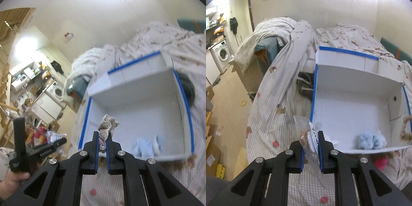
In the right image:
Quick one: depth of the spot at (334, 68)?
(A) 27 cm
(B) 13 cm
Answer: A
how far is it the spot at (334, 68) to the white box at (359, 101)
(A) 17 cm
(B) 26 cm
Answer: A
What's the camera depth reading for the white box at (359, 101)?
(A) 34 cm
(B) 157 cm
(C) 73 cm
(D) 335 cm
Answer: A
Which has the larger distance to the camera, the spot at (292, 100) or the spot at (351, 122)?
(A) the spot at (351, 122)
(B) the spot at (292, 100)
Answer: B
